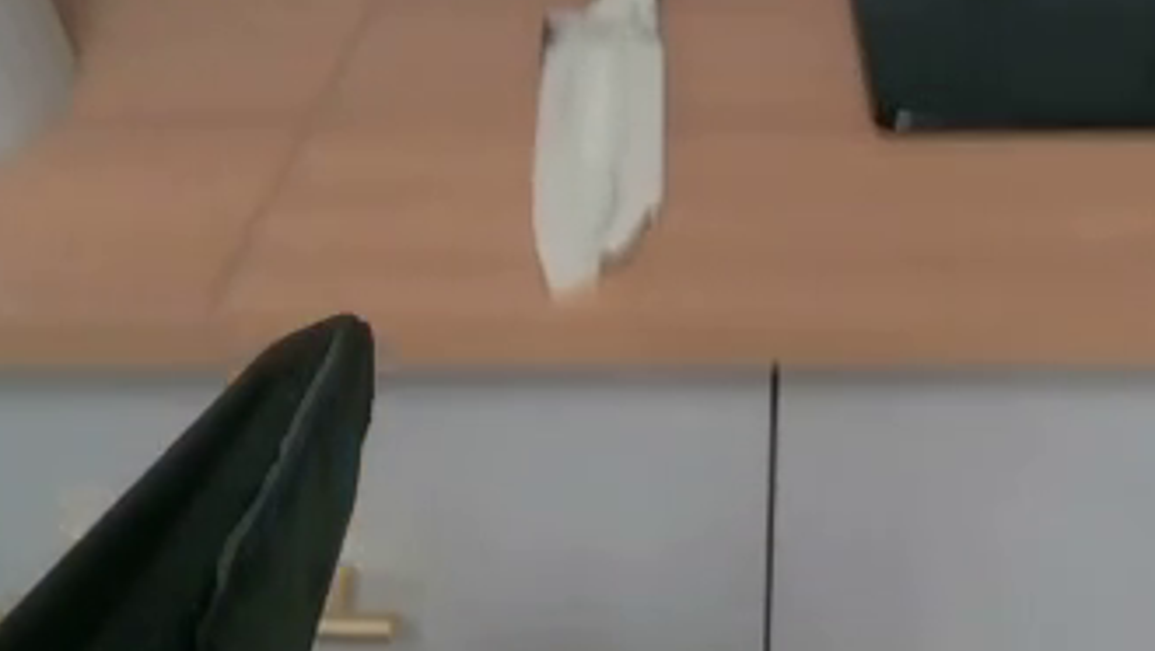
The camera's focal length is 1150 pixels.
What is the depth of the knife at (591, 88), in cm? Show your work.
True size ≈ 4.4 cm
Edge pixels: (539, 86), (665, 92)
Apparent size = √((665 − 539)² + (92 − 86)²) = 126 px
Depth = focal length × true size ÷ apparent size = 1150 × 4.4 ÷ 126 = 40.2 cm
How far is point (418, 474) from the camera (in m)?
0.382
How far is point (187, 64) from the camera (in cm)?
42.0
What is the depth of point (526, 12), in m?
0.455
